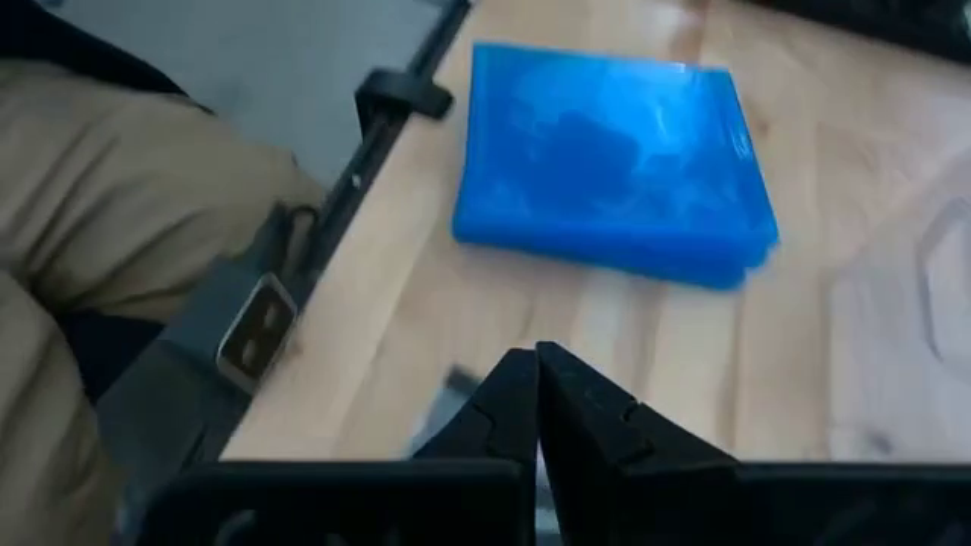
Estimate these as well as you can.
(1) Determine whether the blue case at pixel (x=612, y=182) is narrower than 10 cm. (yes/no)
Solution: No.
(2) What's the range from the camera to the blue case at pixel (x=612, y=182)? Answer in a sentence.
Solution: From where the picture was taken, the blue case at pixel (x=612, y=182) is about 27 cm away.
